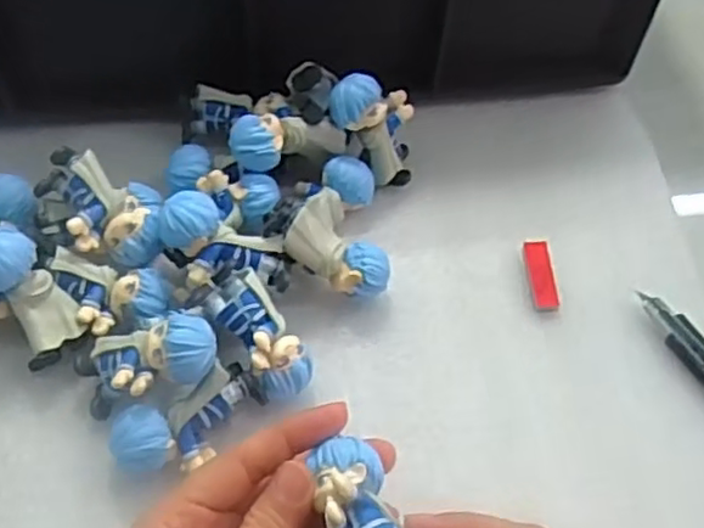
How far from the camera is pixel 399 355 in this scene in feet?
1.187

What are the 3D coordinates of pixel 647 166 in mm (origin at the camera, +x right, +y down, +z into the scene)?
(161, -54, 434)

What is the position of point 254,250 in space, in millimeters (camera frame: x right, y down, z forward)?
(-44, -6, 350)

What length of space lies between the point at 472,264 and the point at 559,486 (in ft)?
0.379

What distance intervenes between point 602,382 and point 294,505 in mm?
165

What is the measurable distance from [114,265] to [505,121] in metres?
0.235

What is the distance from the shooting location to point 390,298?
38.0 cm

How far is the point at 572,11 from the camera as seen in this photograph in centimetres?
43.6

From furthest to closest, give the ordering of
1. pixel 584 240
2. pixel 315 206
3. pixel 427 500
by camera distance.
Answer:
pixel 584 240 → pixel 315 206 → pixel 427 500

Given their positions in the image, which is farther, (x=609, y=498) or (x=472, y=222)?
(x=472, y=222)

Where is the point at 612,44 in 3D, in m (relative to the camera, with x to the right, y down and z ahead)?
(0.150, -0.127, 0.457)

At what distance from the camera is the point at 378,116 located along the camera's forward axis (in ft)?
1.269

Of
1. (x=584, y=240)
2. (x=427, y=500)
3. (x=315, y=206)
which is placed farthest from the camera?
(x=584, y=240)

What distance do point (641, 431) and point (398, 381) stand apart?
106 millimetres

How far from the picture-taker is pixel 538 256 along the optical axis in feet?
1.281

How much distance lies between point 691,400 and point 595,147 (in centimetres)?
15.7

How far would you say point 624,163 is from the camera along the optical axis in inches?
17.18

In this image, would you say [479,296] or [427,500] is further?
[479,296]

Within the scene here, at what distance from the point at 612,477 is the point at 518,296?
3.69 inches

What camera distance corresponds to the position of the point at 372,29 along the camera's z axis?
1.363ft

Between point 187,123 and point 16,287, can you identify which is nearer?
point 16,287

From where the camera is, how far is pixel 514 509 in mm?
322

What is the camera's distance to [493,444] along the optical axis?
1.104 ft
